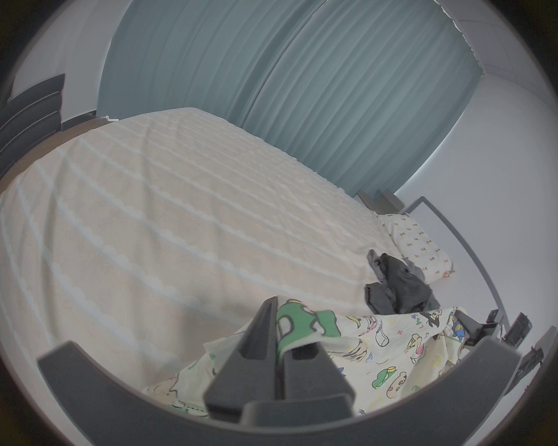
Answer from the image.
1. Which has the larger distance to the camera, point 149,146 or point 279,105? Tell me briefly.
Measured from the camera, the farther of point 149,146 and point 279,105 is point 279,105.
2. What's the depth of point 205,187 in this frame? Round it. Tell me briefly.
Point 205,187 is at a depth of 33 cm.
3. How far does point 274,117 lie from the point of view of this shot? Round it. Tell me briefly.
Point 274,117 has a depth from the camera of 100 cm.
4. Depth of point 330,90 from the viewer? Round it. Tell me briefly.
The estimated depth of point 330,90 from the camera is 85 cm.
